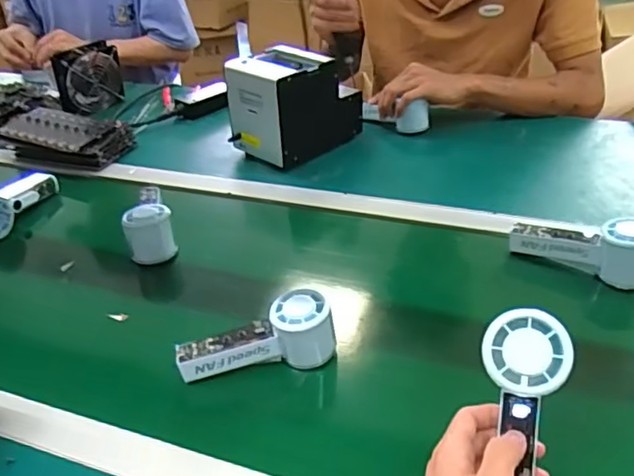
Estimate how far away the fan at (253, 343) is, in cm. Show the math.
Endpoints: (175, 345), (334, 328)
Real size ≈ 15.4 cm
Size in pixels = √((334 - 175)² + (345 - 328)²) = 160 px
Focal length ≈ 600 px
Distance = focal length · real size / size in pixels = 600 · 15.4 / 160 = 57.8 cm
